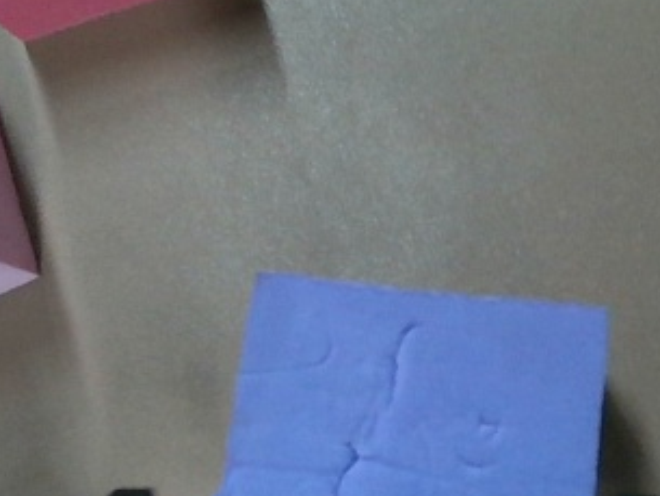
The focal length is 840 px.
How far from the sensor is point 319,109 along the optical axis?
21.1 centimetres

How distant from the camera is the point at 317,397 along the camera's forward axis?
0.448ft

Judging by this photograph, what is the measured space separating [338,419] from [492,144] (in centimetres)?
9.1

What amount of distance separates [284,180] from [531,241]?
62 mm

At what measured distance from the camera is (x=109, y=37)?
0.229m

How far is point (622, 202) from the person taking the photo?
7.46 inches

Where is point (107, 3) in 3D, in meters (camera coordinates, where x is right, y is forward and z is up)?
(-0.057, 0.225, 0.064)

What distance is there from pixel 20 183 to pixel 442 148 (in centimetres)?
10.8

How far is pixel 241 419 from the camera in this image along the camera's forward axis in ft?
0.455

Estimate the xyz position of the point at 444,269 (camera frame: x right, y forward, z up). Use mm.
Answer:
(27, 196, -5)

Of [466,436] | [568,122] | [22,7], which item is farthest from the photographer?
[22,7]

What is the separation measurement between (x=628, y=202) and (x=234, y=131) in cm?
9.8

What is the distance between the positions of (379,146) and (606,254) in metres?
0.061

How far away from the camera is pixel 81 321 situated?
0.213 metres

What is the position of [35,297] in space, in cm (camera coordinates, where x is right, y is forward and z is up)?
(-7.1, 21.7, -1.2)

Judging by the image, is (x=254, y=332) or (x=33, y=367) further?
(x=33, y=367)

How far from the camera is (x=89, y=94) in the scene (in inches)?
8.90

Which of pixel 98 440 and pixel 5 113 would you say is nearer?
pixel 98 440

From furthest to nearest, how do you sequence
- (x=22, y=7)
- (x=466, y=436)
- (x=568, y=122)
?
(x=22, y=7), (x=568, y=122), (x=466, y=436)

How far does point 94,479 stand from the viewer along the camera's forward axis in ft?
0.668

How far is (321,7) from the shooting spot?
0.217 m

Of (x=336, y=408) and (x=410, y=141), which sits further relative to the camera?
(x=410, y=141)

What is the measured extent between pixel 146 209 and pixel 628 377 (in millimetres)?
123
